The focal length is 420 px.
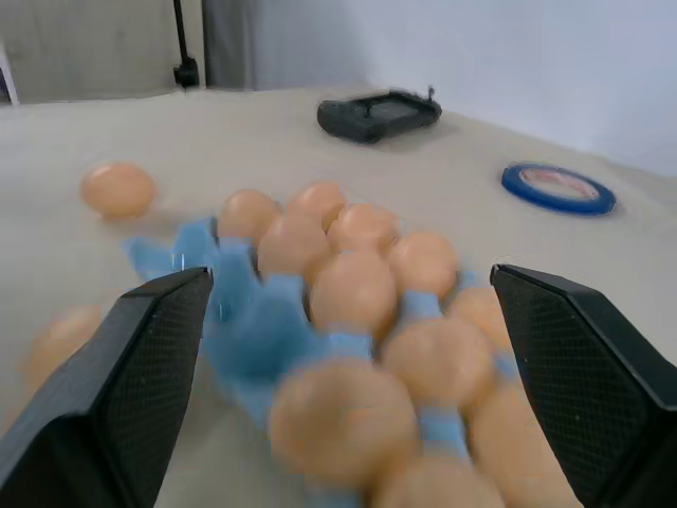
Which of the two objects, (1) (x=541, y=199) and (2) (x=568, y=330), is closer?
(2) (x=568, y=330)

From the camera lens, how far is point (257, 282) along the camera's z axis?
0.225m

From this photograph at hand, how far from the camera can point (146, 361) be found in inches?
2.64

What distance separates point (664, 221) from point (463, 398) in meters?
0.394

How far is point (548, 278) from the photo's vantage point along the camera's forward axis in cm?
8.5

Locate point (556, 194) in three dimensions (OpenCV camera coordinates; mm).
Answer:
(248, -64, 457)

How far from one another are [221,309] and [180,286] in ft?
0.457

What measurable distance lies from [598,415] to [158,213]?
12.95 inches

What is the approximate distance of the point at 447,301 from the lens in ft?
0.720

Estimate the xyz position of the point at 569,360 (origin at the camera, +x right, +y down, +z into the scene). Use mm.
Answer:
(41, 19, 72)

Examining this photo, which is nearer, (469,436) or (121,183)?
(469,436)

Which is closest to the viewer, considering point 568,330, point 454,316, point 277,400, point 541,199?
point 568,330

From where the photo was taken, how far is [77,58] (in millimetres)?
924

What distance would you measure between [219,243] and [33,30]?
3.078 ft

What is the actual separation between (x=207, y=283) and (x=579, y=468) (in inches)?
3.35

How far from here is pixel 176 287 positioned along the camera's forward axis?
0.275ft

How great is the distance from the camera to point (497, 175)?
0.501 metres

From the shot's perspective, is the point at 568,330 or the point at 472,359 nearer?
the point at 568,330

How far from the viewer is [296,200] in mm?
294

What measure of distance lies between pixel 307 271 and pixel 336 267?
20mm

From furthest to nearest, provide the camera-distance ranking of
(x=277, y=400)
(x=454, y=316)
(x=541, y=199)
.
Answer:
(x=541, y=199) > (x=454, y=316) > (x=277, y=400)

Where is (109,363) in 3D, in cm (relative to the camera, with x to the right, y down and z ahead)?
(-3.2, 1.6, 6.0)

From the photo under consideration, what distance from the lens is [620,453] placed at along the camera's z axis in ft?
0.199
